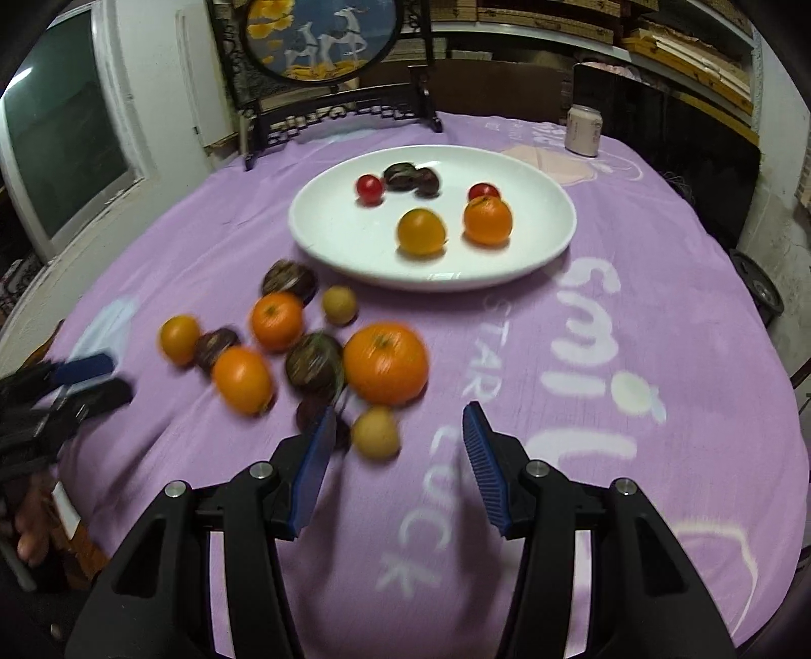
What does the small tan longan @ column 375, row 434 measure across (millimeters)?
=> 23 mm or so.
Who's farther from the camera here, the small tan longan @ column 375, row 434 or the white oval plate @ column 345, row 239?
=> The white oval plate is more distant.
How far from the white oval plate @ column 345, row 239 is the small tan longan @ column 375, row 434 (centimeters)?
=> roughly 18.0 cm
